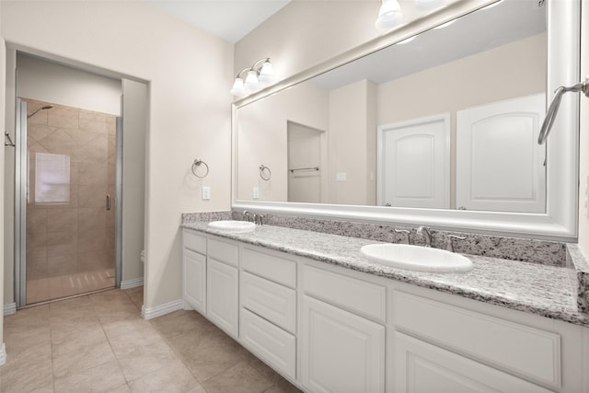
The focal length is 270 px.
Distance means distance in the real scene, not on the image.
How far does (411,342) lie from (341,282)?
0.33 metres

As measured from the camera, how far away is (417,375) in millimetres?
914

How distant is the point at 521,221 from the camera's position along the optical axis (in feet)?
3.80

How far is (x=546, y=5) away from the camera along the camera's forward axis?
112 centimetres

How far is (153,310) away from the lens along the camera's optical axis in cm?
229

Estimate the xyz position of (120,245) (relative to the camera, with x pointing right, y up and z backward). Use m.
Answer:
(-1.93, -0.54, -2.98)

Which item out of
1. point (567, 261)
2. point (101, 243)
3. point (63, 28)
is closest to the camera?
point (567, 261)

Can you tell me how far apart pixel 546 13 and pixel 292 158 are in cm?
162

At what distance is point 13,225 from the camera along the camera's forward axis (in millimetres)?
2316

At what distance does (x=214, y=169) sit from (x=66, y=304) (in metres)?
1.85

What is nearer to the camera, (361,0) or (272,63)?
(361,0)

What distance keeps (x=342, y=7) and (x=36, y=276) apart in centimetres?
385

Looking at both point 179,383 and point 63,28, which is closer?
point 179,383

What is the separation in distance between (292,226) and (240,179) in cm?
87

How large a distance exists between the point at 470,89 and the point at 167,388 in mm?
2198

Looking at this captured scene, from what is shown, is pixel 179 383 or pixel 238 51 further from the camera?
pixel 238 51

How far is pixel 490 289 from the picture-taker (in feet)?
2.59

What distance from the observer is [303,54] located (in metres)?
2.10

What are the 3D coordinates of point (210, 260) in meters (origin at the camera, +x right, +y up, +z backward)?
(-0.63, -0.48, -2.03)

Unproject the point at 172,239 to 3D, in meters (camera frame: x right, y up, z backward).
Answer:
(-1.09, -0.39, -2.41)

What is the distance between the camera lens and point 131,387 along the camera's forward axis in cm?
146

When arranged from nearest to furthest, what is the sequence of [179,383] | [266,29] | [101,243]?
[179,383], [266,29], [101,243]

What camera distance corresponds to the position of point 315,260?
124 cm
